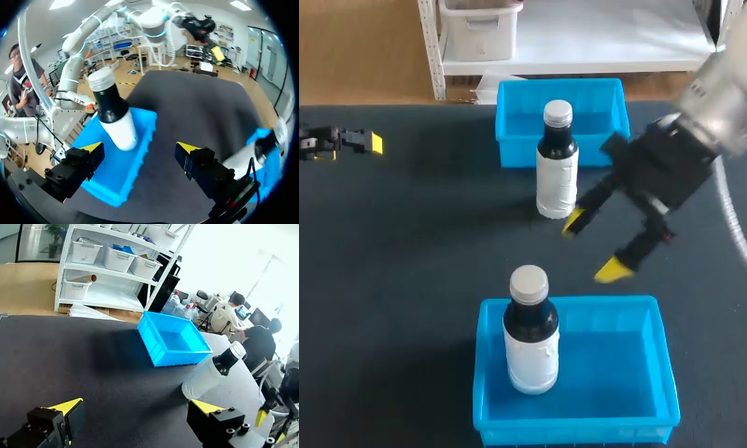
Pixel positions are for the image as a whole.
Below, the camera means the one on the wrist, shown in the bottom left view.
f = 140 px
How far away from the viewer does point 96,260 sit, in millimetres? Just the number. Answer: 1319
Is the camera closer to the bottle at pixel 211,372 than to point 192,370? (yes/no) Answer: yes
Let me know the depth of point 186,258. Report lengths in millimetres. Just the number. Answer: 1944
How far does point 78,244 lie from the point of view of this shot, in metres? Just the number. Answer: 0.994
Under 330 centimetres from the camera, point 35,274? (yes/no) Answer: yes
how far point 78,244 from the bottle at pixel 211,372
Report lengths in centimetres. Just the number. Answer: 137.7
